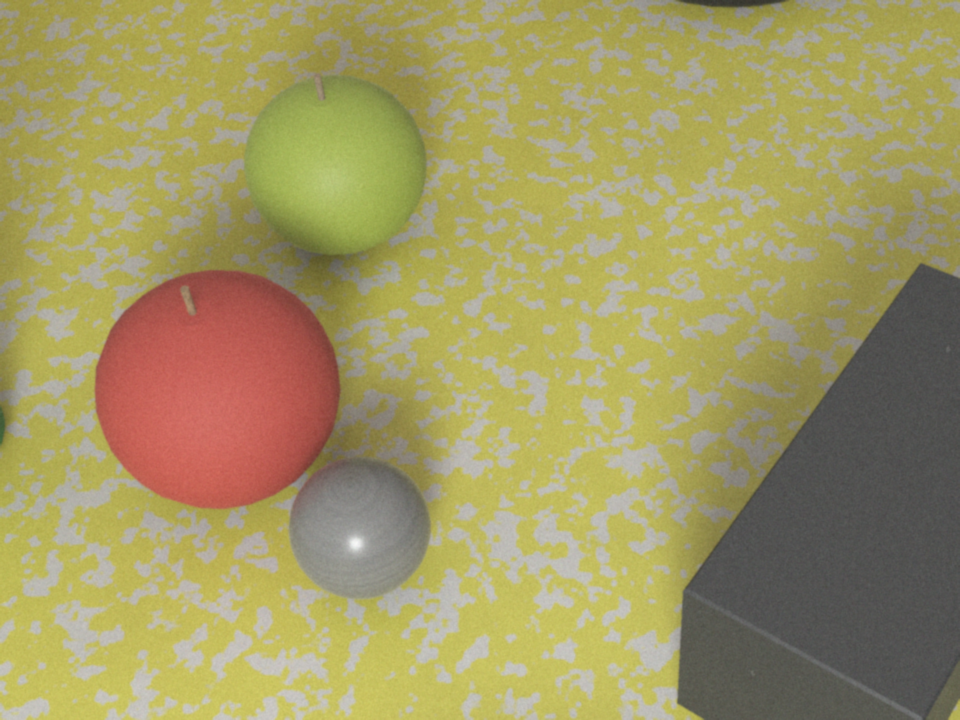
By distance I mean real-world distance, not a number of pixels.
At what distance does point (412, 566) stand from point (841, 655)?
0.132 metres

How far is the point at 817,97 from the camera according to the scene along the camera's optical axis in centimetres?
56.5

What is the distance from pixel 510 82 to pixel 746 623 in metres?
0.314

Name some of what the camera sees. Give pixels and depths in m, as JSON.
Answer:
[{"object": "ball", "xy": [359, 527], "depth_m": 0.395}]

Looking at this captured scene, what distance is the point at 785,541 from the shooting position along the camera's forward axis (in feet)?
1.159

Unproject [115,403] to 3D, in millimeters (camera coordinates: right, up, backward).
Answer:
(-109, -13, -411)

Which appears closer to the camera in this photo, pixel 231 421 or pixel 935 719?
pixel 935 719

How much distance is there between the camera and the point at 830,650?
1.089ft

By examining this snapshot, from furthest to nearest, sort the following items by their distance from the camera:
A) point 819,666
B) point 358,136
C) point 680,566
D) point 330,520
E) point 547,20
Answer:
point 547,20
point 358,136
point 680,566
point 330,520
point 819,666

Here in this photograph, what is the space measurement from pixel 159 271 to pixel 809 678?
301 millimetres

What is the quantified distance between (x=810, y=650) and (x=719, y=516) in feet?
0.339

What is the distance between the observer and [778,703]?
0.355 m

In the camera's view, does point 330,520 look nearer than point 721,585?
No

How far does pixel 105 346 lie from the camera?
42.3cm

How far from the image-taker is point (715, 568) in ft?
1.147

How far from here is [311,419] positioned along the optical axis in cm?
42.0

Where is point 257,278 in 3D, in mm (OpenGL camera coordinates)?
(-70, 26, -433)

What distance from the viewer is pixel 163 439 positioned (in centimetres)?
40.5
